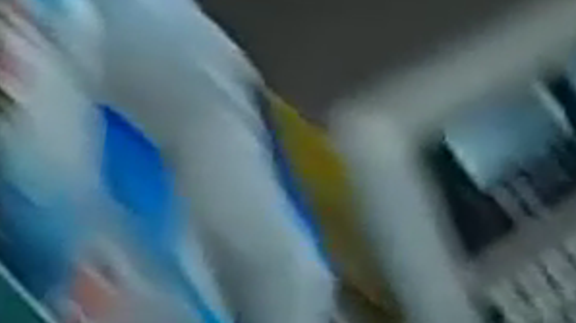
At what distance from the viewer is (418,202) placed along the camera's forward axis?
76.1 cm

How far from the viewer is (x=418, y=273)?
2.546 ft

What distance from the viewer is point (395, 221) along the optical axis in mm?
773

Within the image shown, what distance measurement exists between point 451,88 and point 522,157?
63 mm

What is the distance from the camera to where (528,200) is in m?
0.78

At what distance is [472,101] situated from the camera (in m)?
0.76

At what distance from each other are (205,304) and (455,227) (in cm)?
14.0

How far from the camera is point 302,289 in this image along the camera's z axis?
789mm

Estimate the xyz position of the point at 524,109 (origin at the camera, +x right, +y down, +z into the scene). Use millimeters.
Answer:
(127, -28, 771)

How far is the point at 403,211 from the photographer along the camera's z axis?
0.77 m

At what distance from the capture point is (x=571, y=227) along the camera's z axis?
0.80 metres

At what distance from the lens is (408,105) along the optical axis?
74.8 cm

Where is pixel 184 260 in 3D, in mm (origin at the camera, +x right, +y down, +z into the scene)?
(-57, 54, 800)

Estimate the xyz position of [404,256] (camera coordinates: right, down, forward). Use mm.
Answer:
(63, 51, 777)
